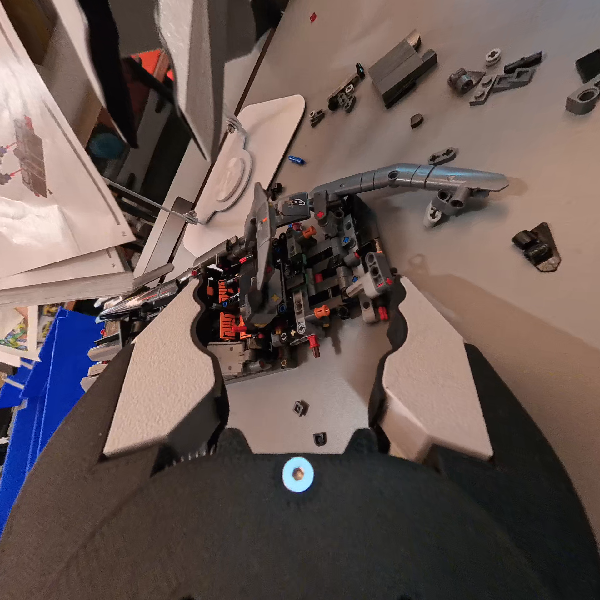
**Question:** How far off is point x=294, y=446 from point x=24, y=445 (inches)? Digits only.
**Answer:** 20.0

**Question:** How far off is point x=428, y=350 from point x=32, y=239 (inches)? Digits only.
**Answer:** 10.4

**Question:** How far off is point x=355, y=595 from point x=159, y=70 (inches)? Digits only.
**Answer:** 71.4

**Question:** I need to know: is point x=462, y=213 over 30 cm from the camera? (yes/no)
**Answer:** No.

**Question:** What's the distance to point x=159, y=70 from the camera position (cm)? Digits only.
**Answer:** 123.6

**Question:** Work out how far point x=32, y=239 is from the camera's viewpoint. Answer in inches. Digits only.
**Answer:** 7.2

